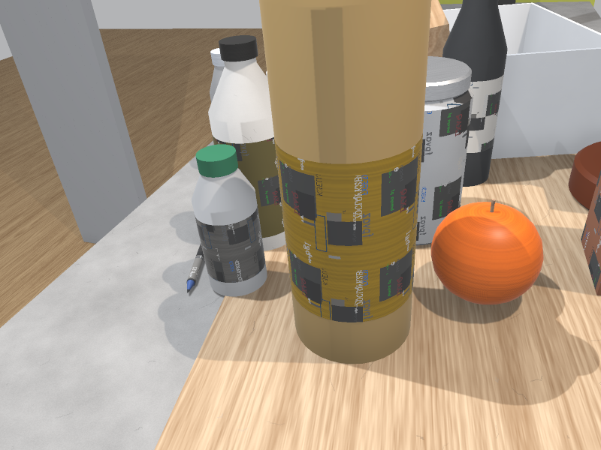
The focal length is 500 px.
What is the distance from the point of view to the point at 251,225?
1.275 ft

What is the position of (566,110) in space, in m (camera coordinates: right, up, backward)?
(0.297, 0.128, -0.554)

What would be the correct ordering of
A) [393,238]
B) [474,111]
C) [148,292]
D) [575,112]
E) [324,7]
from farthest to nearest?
[575,112], [474,111], [148,292], [393,238], [324,7]

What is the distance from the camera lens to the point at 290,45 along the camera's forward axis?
238mm

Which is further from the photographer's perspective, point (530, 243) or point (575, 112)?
point (575, 112)

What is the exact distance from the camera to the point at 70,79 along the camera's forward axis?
5.236 ft

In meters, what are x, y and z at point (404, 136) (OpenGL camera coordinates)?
(0.055, 0.047, -0.263)

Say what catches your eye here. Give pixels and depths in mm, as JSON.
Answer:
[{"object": "bottle", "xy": [228, 223], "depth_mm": 376}]

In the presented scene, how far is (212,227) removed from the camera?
1.242 feet

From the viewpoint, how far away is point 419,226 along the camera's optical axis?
1.434 feet

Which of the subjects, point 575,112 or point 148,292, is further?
point 575,112

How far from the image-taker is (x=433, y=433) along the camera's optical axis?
0.297 m

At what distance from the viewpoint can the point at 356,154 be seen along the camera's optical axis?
25.8 cm

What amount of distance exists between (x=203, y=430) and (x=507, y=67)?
0.462 meters

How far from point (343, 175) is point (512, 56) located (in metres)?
0.358

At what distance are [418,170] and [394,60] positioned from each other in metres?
0.075

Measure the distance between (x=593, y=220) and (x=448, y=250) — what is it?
0.145 metres

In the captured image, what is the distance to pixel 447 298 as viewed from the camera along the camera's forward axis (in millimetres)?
395
